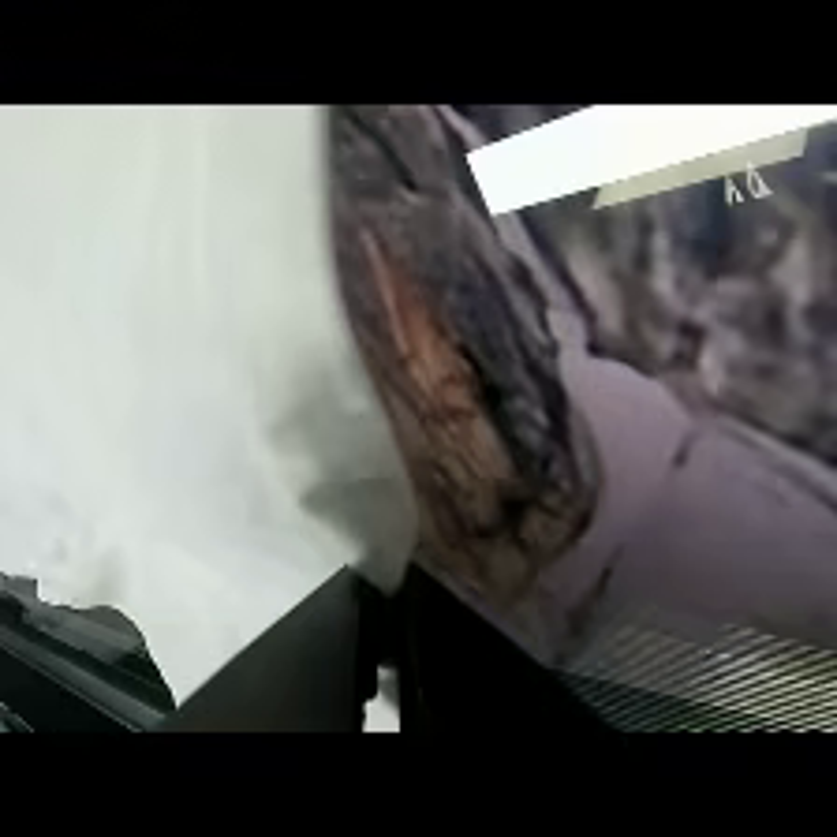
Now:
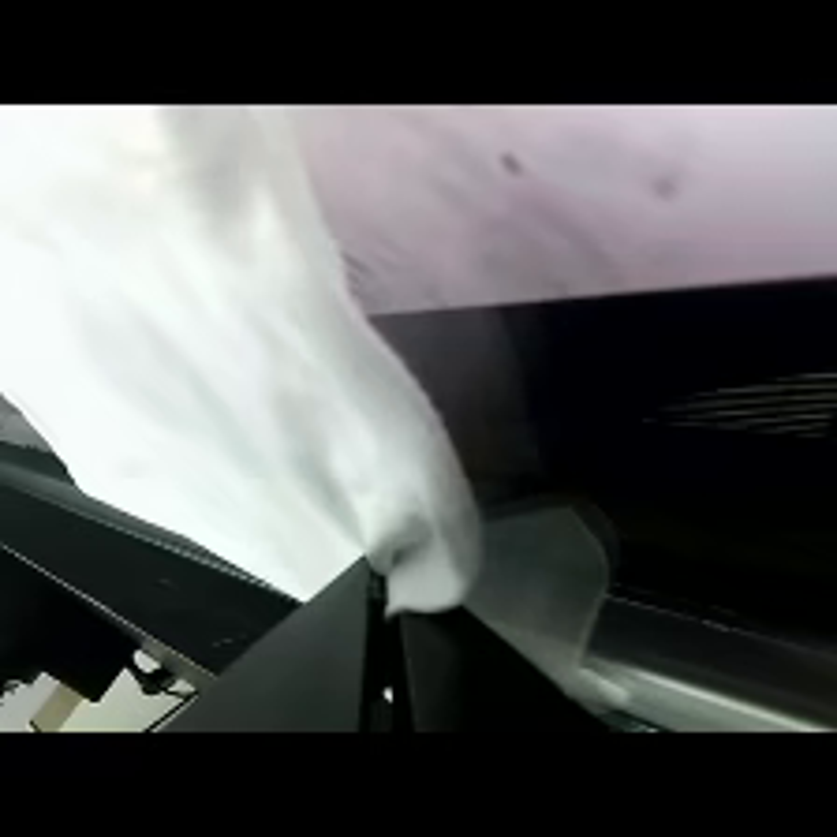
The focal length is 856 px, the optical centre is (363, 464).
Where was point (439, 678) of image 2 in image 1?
on the gripper
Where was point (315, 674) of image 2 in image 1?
on the gripper
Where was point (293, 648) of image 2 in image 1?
on the gripper
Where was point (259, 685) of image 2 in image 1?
on the gripper
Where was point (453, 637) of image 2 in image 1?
on the gripper
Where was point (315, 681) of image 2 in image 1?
on the gripper
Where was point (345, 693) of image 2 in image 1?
on the gripper
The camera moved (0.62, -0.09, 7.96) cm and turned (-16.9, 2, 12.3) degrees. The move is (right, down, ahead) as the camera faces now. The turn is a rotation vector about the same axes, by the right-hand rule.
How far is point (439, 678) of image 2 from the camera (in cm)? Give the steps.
In image 1: it moves with the camera, so can't triangulate
Depth ≈ 11.5 cm
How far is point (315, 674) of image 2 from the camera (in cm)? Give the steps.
In image 1: it moves with the camera, so can't triangulate
Depth ≈ 11.3 cm
